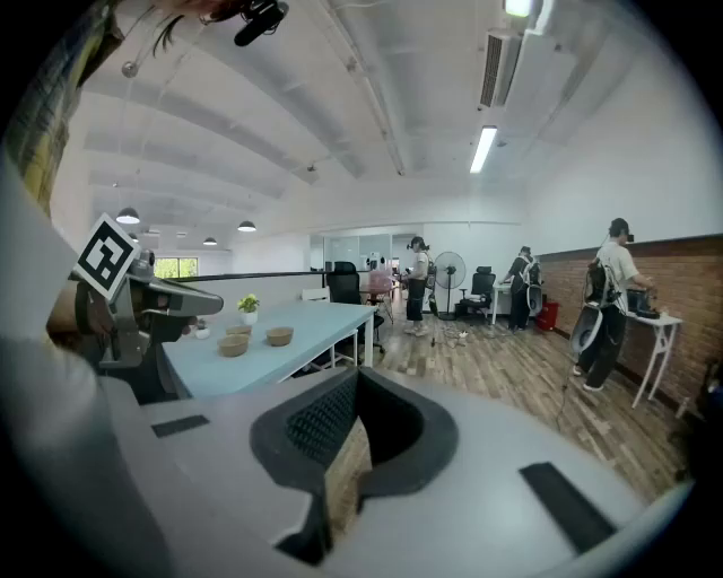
Query: Estimate the real-world distance between the spot at x=379, y=347 and the spot at x=219, y=190.
Result: The real-world distance between the spot at x=379, y=347 and the spot at x=219, y=190 is approximately 537 centimetres.
Query: How far is the spot at x=211, y=318 from where the picture was taken?
Result: The distance between the lens and the spot at x=211, y=318 is 81 centimetres.
Query: Where along the depth axis is the spot at x=337, y=237, counting from the camera?
Result: The spot at x=337, y=237 is at a depth of 553 centimetres.
Query: Is the spot at x=465, y=169 located more distant from the camera compared to the spot at x=379, y=347? (Y/N)
Result: Y
Query: Where along the depth axis is the spot at x=219, y=190, counting from the camera?
Result: From where the picture was taken, the spot at x=219, y=190 is about 339 centimetres away.
Query: Can you tell how far the spot at x=297, y=353 is from the camera?
Result: The spot at x=297, y=353 appears at a camera distance of 53 centimetres.
Query: From this vantage point, how far off is the spot at x=473, y=303?
Result: The distance from the camera to the spot at x=473, y=303 comes out to 302 centimetres.
Query: How far is the spot at x=337, y=237 to the spot at x=297, y=353?
Result: A straight line from the spot at x=337, y=237 to the spot at x=297, y=353 would be 536 centimetres long.
